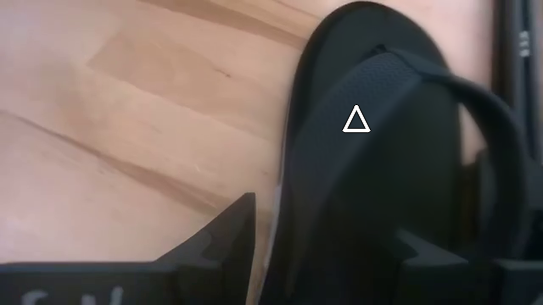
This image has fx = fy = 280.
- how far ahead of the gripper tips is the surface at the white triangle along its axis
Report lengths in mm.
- 10 mm.
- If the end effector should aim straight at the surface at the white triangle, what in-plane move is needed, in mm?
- Right: 24 mm; up: 30 mm.
